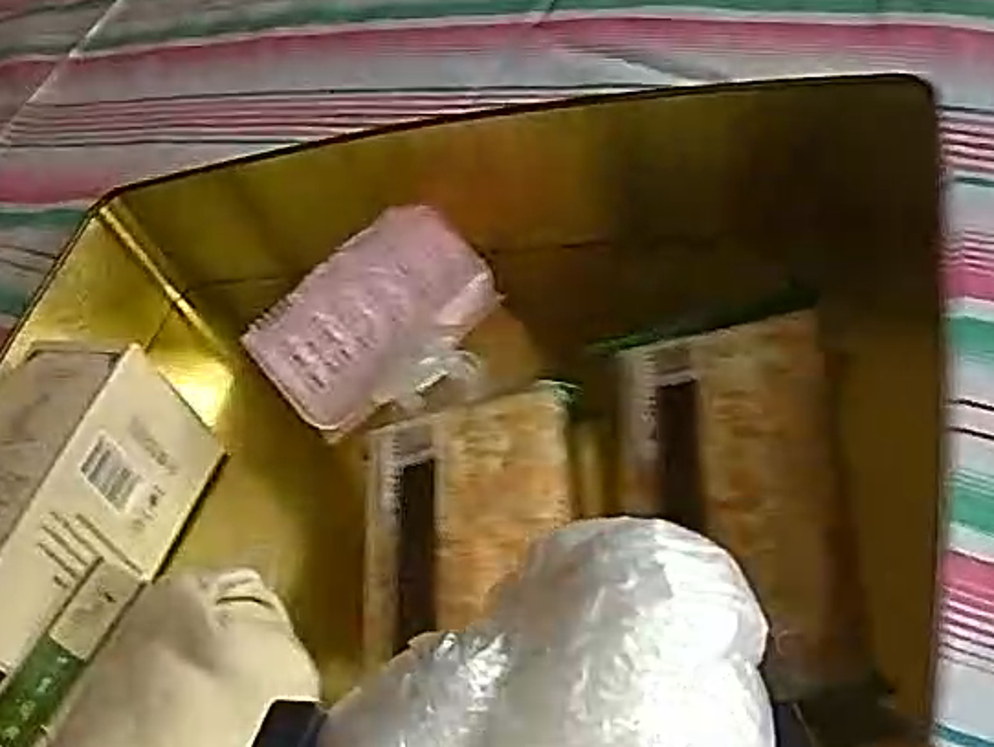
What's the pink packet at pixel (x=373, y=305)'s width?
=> 2.6 inches
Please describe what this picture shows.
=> A shiny container on striped fabric holds several items, including a packet, a carton with a barcode and an orange-patterned package, with a silvery-white puffy object in front.
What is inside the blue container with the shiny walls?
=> The container is gold rather than blue, and it holds several packages, including a pink one.
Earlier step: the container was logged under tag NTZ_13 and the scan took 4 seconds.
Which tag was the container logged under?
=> The container was logged under tag NTZ_13.
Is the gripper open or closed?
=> The photo doesn't show the gripper clearly enough to tell whether it is open or closed.
